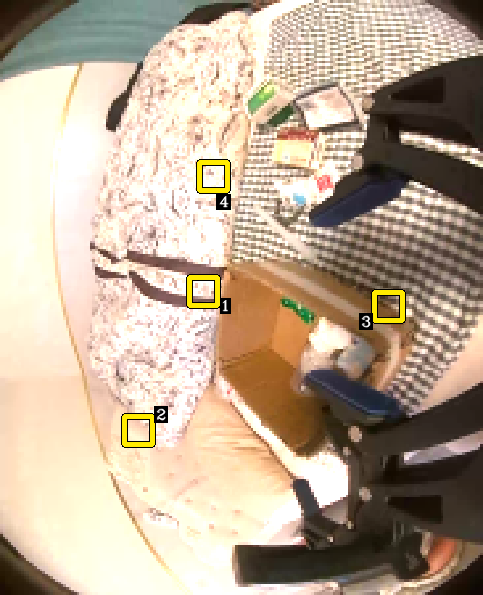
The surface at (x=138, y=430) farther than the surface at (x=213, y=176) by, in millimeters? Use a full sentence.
Relative to the surface at (x=213, y=176), the surface at (x=138, y=430) is further back by 584 mm.
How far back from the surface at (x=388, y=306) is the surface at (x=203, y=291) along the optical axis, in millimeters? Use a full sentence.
The difference in camera distance, the surface at (x=203, y=291) minus the surface at (x=388, y=306), is 289 mm.
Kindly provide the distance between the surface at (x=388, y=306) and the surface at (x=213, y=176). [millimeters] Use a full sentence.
The estimated distance from the surface at (x=213, y=176) to the surface at (x=388, y=306) is 445 mm.
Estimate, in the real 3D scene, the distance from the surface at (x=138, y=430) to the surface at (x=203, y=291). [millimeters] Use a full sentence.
In the real scene, the surface at (x=138, y=430) and the surface at (x=203, y=291) are separated by 1056 mm, point to point.
